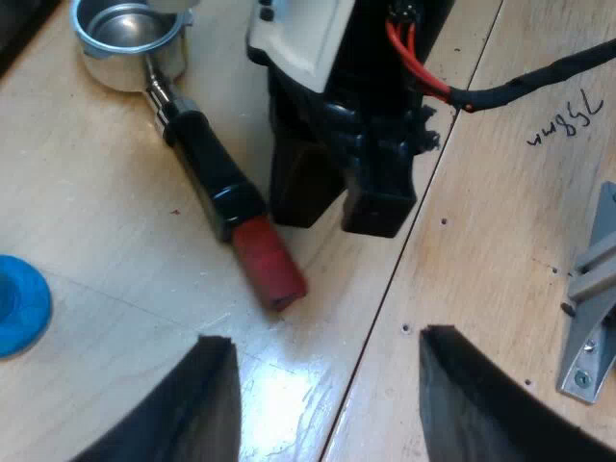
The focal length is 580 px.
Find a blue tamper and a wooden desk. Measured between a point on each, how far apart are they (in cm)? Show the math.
Blue tamper: pixel (17, 303), depth ≈ 27.2 cm
Wooden desk: pixel (87, 202), depth ≈ 31.6 cm
Difference in the image plane ≈ 5.2 cm
Depth difference = 31.6 - 27.2 = 4.4 cm
Distance = sqrt(difference in the image plane^2 + depth difference^2) = sqrt(5.2^2 + 4.4^2) = 6.8 cm
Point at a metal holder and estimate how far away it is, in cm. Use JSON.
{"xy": [192, 144], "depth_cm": 31.2}
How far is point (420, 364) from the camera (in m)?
0.307
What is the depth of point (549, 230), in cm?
35.3
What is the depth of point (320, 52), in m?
0.191
